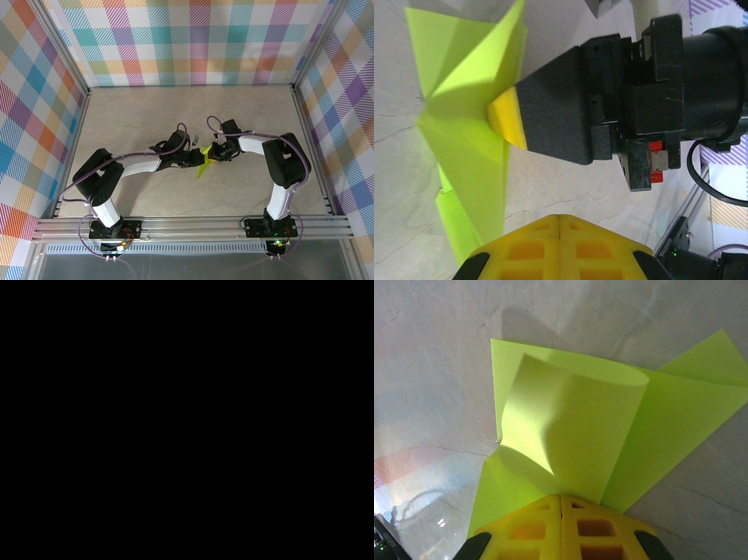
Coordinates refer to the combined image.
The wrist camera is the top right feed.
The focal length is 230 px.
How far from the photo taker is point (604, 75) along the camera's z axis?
111mm

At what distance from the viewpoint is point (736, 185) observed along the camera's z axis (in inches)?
21.55

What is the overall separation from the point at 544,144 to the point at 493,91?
0.055m

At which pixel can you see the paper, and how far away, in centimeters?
(468,87), 13.6 centimeters

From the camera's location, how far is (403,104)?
0.378 ft

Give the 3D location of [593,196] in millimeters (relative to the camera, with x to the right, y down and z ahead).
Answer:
(36, 56, 232)

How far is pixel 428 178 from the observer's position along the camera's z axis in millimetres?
124

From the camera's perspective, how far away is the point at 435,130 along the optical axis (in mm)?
125

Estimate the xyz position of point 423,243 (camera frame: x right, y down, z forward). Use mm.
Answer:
(-73, 56, 123)

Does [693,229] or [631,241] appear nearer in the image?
[631,241]

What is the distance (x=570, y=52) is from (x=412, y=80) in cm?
8.3

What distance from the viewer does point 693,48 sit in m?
0.105

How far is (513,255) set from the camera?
69mm

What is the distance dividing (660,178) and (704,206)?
57.0cm

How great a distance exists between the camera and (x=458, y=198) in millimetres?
130

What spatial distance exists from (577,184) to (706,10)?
514 millimetres

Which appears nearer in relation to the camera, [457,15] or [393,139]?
[393,139]

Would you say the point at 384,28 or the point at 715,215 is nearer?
the point at 384,28
